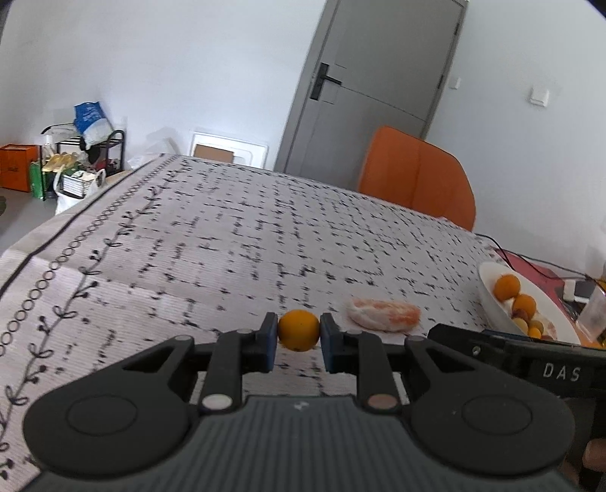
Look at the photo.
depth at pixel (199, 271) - 21.1 centimeters.
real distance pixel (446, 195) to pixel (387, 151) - 27.8 centimeters.
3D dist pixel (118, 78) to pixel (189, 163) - 153.9 centimeters.
